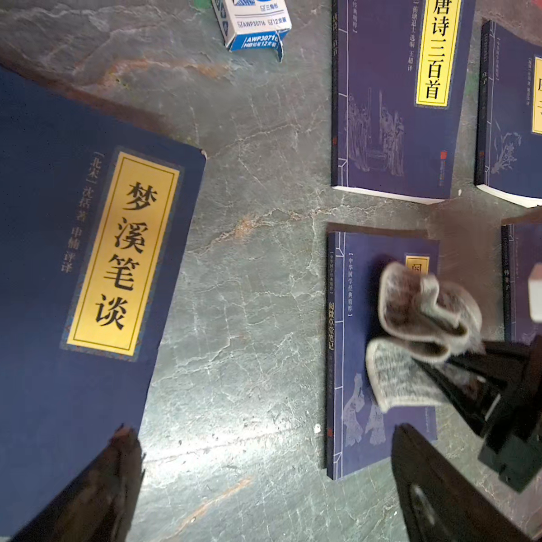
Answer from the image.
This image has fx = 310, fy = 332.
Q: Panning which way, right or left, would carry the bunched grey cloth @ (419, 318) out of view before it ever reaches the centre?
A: left
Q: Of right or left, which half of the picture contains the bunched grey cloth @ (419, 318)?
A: right
